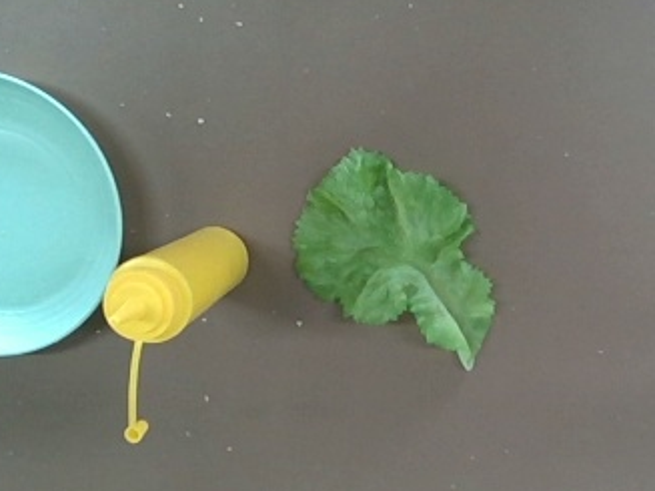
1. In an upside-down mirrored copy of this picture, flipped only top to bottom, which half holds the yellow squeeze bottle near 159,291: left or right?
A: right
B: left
B: left
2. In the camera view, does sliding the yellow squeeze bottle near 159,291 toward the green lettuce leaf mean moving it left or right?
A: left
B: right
B: right
